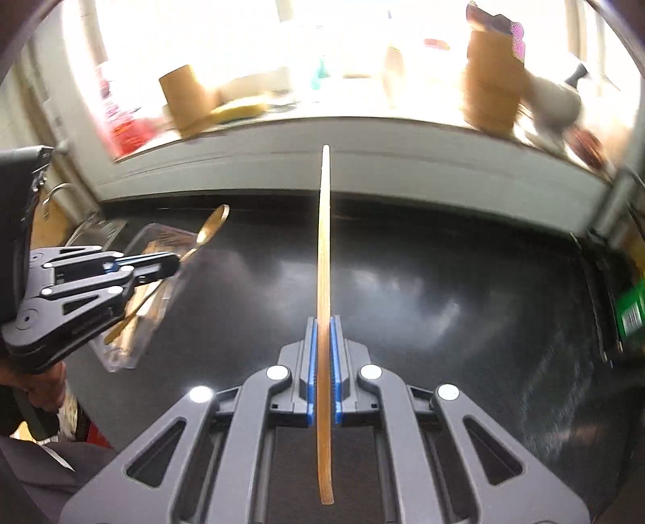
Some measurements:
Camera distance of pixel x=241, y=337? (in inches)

11.9 inches

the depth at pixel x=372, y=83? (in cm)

28.4 centimeters

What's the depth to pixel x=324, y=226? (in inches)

5.9 inches

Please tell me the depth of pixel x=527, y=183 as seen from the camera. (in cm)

25.3 centimeters

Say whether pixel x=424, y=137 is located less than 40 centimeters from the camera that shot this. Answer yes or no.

yes

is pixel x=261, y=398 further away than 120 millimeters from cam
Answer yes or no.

no

